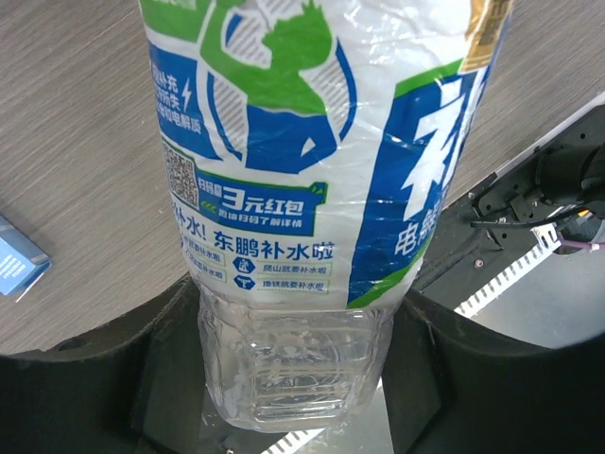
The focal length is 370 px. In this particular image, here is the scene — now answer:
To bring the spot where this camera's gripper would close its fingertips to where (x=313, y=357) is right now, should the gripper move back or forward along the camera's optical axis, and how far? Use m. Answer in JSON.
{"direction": "back", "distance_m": 0.042}

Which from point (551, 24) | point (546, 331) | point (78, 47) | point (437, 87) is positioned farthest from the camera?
point (546, 331)

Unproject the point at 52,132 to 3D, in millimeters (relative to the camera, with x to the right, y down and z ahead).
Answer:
(-228, -87, 334)

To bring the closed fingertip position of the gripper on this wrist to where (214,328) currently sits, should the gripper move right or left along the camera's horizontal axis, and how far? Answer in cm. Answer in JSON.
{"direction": "left", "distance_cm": 2.2}

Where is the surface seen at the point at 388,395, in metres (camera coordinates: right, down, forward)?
(0.027, 0.053, 0.118)

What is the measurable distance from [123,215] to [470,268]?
37.7 cm

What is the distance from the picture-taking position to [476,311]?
1.439 feet

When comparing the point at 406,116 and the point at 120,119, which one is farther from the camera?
the point at 120,119

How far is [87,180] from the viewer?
13.58 inches

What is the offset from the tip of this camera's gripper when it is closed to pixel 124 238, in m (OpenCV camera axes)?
(-0.170, -0.009, 0.208)

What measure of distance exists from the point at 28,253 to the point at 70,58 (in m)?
0.178

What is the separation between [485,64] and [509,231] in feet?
1.373

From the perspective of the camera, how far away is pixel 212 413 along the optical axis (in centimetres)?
39.8

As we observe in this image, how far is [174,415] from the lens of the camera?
0.096 m

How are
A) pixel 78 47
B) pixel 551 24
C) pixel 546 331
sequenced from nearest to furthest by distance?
pixel 78 47 < pixel 551 24 < pixel 546 331

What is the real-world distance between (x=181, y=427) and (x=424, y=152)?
0.095 meters

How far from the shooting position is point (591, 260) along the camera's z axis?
0.456 meters

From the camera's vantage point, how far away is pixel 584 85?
1.384ft

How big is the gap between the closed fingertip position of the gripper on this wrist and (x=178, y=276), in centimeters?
25.6

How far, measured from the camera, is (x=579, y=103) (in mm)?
424

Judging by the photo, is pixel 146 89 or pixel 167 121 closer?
pixel 167 121

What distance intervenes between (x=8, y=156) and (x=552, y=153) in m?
0.545

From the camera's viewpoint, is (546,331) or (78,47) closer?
(78,47)

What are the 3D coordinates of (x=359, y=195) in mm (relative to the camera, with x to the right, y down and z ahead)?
(11, -7, 73)

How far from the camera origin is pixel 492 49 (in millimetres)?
62

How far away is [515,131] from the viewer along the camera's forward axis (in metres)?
0.415

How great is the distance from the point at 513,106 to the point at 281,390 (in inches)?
16.71
